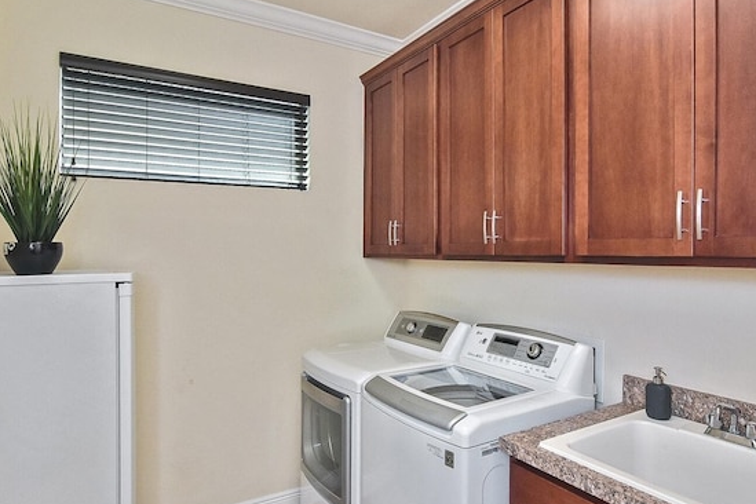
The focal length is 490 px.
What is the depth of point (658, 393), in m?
1.581
